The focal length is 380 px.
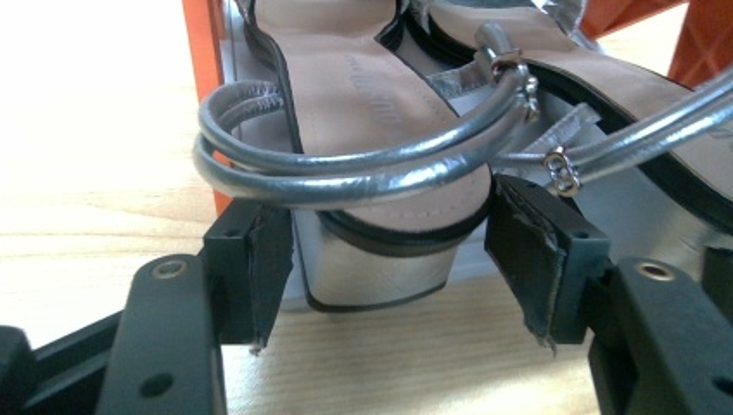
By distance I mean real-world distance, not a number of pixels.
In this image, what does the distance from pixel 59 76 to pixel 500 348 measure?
228mm

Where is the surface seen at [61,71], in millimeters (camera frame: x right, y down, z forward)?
(-144, -64, 177)

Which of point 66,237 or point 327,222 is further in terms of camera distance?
point 66,237

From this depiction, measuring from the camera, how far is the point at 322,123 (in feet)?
0.29

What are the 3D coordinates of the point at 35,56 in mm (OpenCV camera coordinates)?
(-158, -72, 179)

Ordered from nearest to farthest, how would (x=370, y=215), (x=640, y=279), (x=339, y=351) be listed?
(x=640, y=279) → (x=370, y=215) → (x=339, y=351)

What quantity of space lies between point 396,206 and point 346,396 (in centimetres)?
7.2

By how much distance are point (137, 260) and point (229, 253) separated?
0.273ft

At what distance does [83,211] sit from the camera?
0.14 m

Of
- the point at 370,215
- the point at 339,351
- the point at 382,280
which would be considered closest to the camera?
the point at 370,215

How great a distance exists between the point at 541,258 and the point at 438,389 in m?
0.07

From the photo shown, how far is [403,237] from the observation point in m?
0.09

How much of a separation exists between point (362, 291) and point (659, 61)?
0.30 m

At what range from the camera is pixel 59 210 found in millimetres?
140

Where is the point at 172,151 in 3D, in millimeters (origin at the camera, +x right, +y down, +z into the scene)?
(-84, -24, 163)

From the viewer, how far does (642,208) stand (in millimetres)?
113

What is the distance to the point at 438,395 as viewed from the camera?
0.416ft

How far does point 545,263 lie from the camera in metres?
0.08

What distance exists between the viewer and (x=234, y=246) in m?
0.07

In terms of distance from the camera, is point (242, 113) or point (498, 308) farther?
point (498, 308)

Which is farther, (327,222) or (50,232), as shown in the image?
(50,232)

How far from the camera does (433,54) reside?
0.647ft
